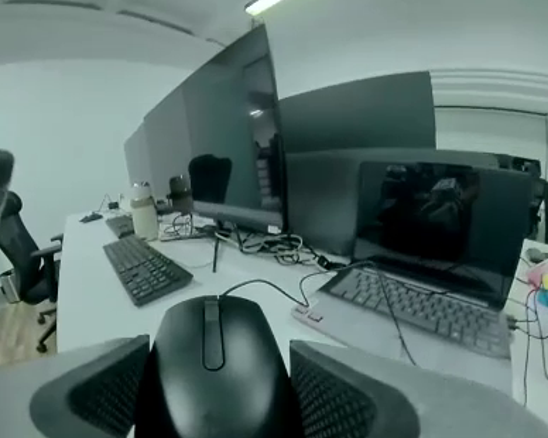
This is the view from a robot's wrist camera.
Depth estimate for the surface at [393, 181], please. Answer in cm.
40.4 cm
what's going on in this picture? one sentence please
a wide-angle view of an office desk with a black computer mouse held up close between the gripper's fingers, and a keyboard, a monitor, an open laptop and some tangled cables behind it.
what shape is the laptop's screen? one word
rectangular
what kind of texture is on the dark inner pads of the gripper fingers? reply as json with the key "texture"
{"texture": "small raised bumps in a grid"}
